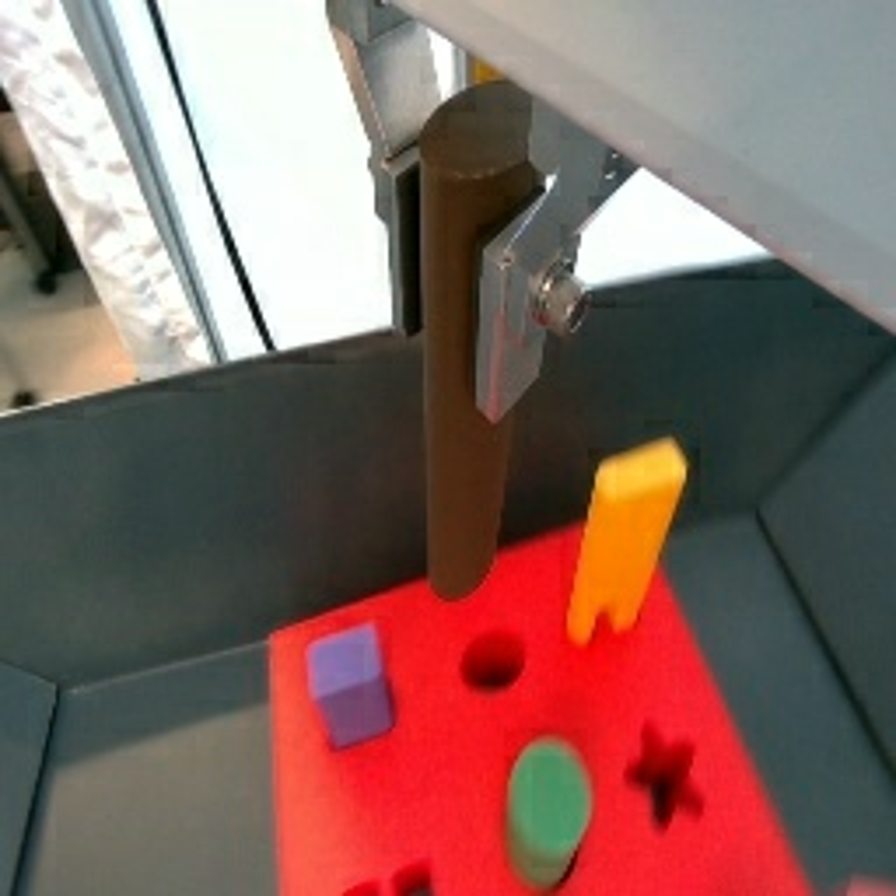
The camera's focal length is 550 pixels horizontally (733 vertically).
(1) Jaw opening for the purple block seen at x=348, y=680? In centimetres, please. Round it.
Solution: 3 cm
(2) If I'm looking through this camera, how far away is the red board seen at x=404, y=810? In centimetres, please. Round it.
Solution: 27 cm
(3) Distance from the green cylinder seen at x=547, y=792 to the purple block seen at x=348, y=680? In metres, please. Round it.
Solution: 0.09 m
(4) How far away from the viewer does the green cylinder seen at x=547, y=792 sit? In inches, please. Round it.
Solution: 9 in
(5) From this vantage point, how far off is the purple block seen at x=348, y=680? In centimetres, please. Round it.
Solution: 25 cm
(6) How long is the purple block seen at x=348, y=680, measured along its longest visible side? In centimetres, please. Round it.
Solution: 5 cm
